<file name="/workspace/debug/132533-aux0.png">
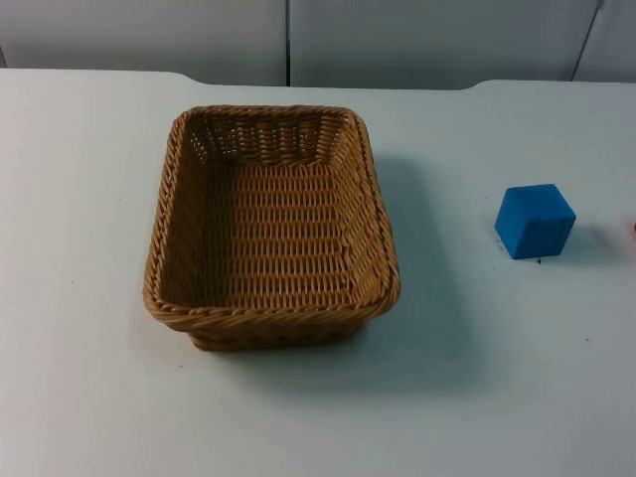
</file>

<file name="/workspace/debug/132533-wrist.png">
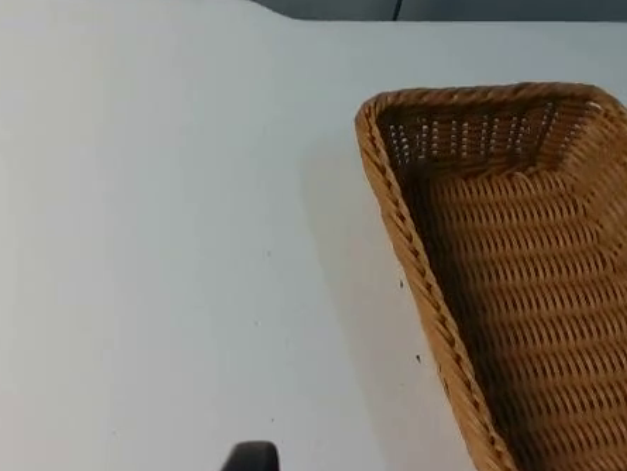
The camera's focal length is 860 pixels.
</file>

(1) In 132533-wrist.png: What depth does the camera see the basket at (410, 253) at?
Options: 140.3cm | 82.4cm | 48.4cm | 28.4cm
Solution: 48.4cm
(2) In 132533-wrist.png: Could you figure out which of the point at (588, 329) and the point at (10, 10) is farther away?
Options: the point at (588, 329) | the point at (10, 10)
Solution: the point at (10, 10)
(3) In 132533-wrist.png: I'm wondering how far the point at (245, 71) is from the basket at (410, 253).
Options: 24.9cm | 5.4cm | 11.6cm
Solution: 24.9cm
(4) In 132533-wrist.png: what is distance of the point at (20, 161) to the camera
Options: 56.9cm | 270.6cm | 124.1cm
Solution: 56.9cm
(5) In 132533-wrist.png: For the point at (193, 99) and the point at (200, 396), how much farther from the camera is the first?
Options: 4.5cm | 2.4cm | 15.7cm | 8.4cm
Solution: 15.7cm
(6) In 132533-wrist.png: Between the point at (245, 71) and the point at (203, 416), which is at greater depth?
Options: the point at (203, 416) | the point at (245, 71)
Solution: the point at (245, 71)
